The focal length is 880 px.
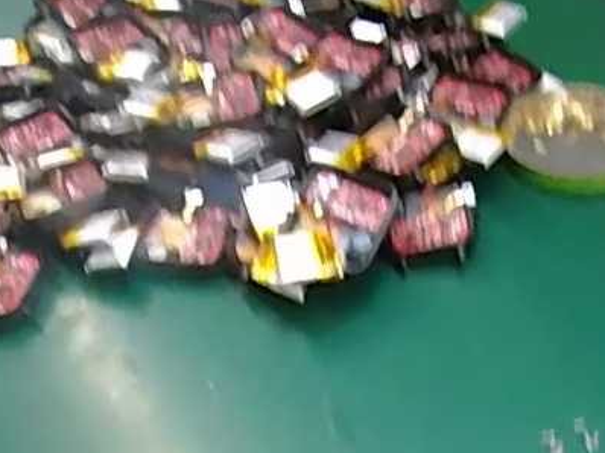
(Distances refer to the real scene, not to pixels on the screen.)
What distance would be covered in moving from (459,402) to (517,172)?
11.8 centimetres

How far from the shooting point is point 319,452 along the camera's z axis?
0.28m

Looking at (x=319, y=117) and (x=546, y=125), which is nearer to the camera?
(x=319, y=117)

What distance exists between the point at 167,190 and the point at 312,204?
7.0 cm

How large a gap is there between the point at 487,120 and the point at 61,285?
192mm

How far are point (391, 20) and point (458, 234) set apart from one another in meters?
0.13

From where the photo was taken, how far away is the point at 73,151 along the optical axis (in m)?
0.39

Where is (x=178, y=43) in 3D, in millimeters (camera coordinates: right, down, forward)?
(-59, -88, 424)

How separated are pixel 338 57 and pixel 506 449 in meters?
0.19

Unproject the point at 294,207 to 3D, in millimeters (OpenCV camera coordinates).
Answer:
(-3, -7, 334)

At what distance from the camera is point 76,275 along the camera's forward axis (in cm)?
35.2

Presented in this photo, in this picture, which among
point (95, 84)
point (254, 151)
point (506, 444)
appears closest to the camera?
point (506, 444)

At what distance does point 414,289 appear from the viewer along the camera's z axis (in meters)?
0.33

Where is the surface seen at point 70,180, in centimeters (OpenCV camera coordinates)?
(-9.9, -2.0, 38.0)

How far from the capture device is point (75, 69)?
410 mm

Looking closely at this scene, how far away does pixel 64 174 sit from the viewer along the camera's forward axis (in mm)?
383

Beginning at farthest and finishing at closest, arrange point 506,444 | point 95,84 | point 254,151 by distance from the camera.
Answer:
point 95,84 → point 254,151 → point 506,444

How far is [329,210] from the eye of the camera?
0.33m

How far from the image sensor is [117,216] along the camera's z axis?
1.167ft

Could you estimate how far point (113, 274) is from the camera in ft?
1.15

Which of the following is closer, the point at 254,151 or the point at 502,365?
the point at 502,365

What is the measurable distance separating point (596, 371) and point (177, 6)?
281mm

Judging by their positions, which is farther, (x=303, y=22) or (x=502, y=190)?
(x=303, y=22)
